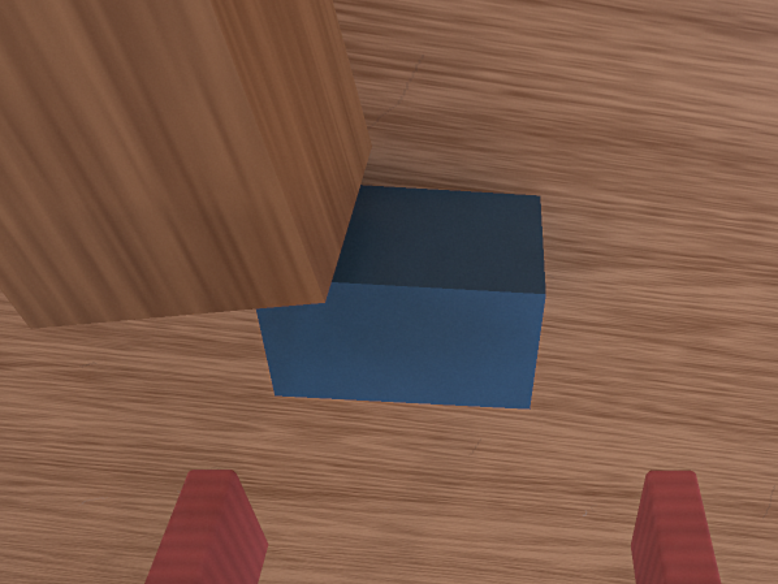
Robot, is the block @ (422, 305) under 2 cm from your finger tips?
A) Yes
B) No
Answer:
B
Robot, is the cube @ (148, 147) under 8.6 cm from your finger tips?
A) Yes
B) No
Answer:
A
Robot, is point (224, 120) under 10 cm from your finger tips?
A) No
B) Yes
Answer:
B
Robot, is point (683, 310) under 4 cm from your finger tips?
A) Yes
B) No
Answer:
B
